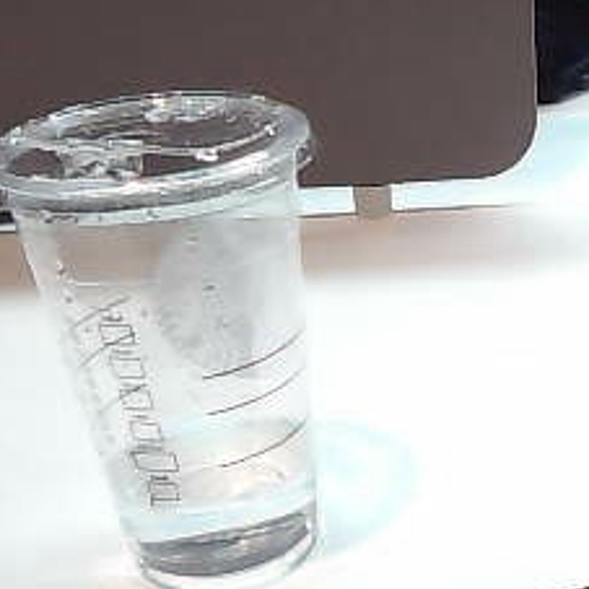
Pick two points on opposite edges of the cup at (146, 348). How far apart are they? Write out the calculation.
Physical size ≈ 15.8 cm
Opposite edges: (143, 95), (150, 577)
Apparent size = √((150 − 143)² + (577 − 95)²) = 482 px
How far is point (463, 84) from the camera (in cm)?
69.0
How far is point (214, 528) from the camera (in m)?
0.39
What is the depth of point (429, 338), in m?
0.57
